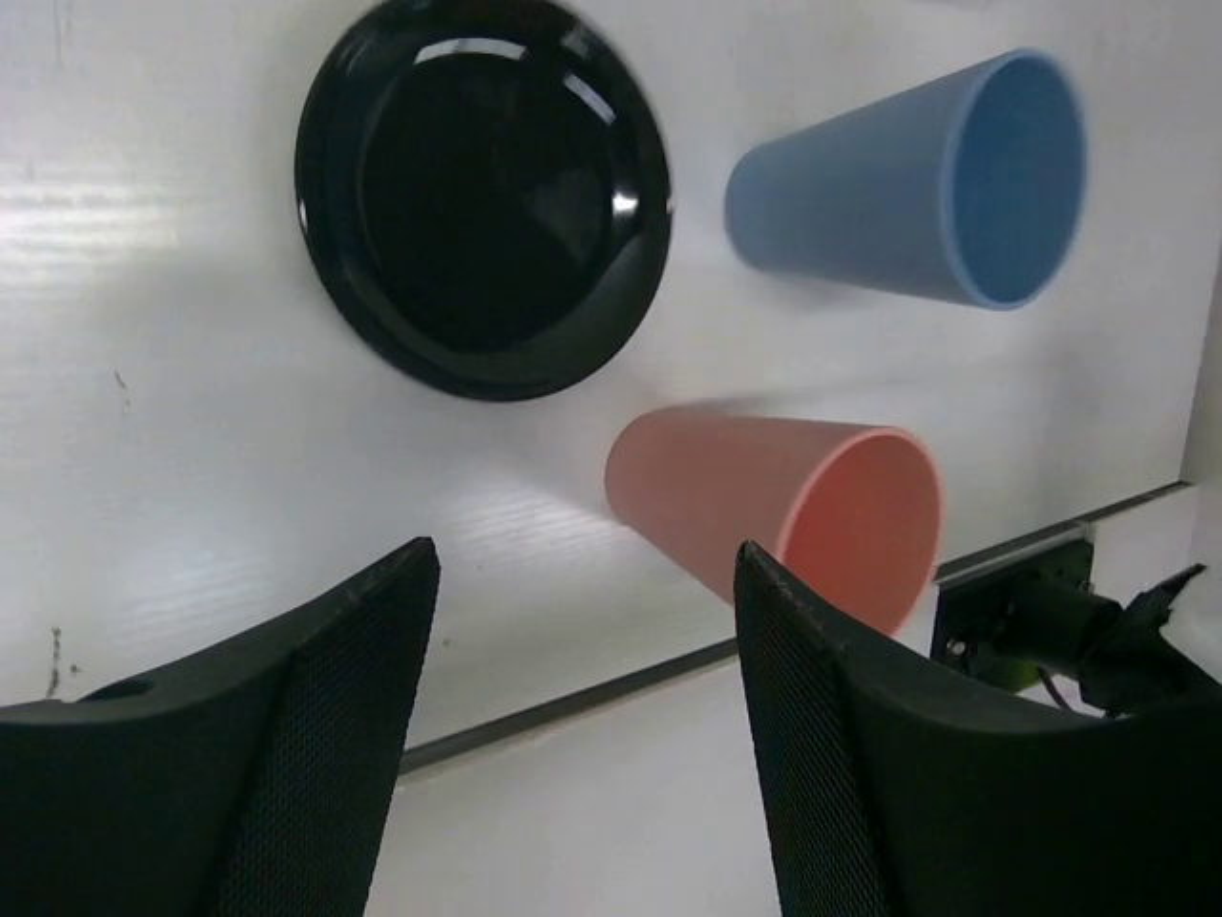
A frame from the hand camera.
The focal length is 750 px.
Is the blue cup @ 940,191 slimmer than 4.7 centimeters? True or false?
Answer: false
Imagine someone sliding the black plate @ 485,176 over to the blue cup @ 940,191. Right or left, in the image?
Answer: right
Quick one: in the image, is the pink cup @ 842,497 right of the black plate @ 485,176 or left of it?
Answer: right
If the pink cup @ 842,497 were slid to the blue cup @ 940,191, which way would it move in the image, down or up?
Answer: up
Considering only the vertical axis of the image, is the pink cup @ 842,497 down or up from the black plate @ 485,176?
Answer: down
